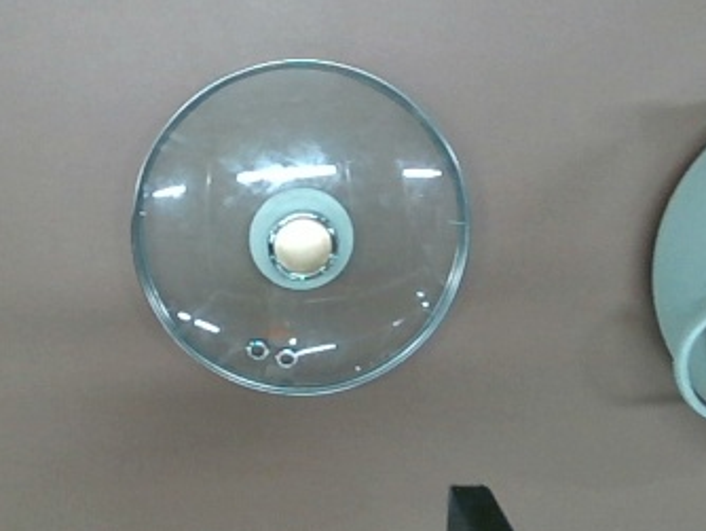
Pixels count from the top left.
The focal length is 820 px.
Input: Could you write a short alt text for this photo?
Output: A round clear glass lid with a pale knob lies on a plain grey-brown surface, with part of a green object at the right edge.
Input: distance from camera to the lid at (214,210)? [cm]
Output: about 57.7 centimetres
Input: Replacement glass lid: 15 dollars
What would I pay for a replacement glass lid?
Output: 15 dollars
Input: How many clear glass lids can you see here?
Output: Just one
Input: What depth would a depth sensor at the camera report for the surface at (104,267)? [cm]
Output: about 57.6 centimetres
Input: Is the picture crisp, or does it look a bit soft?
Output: It looks a bit soft and grainy, with bright reflections of lights on the glass.
